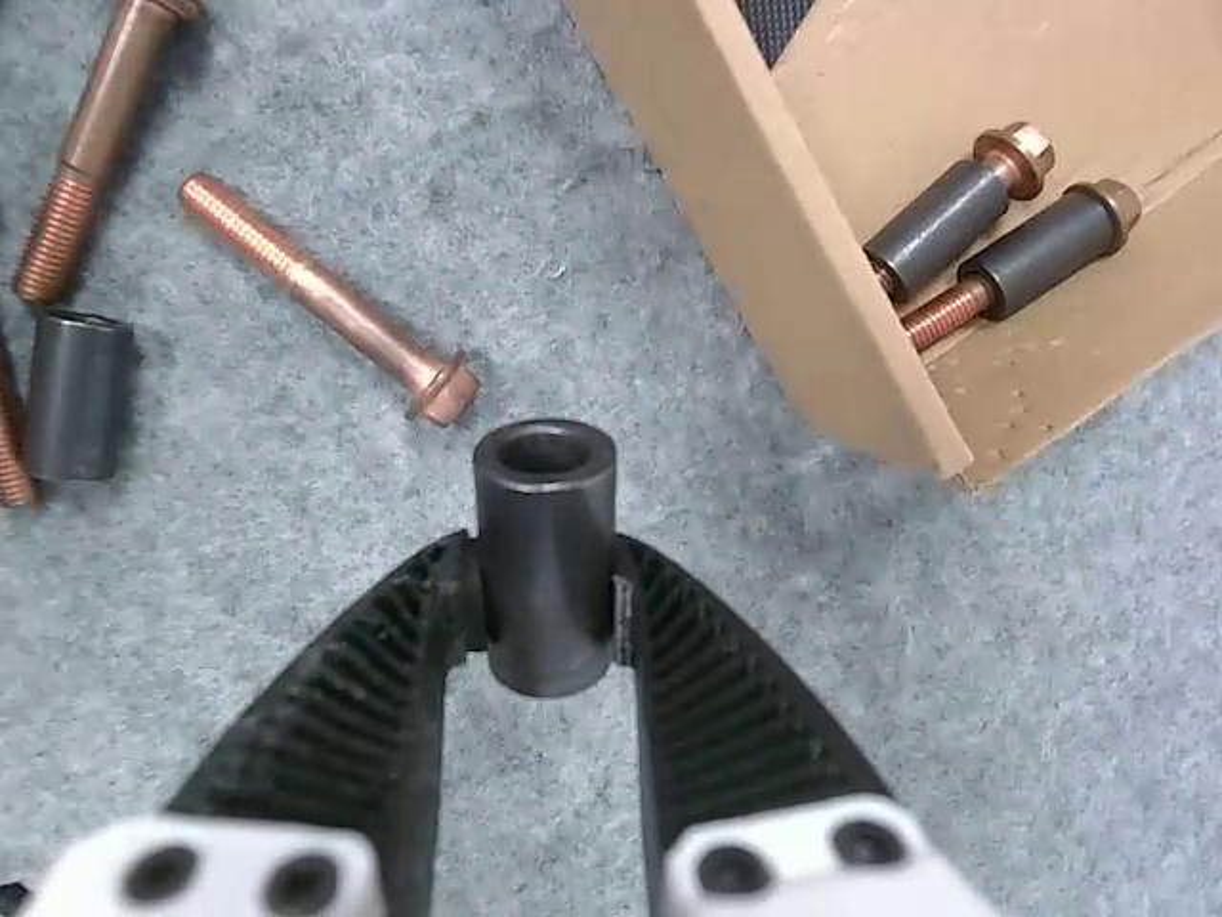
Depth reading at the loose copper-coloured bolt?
19.0 centimetres.
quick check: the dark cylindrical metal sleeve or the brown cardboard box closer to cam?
The dark cylindrical metal sleeve.
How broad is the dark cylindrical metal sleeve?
1.9 centimetres.
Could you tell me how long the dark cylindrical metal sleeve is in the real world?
4.2 centimetres.
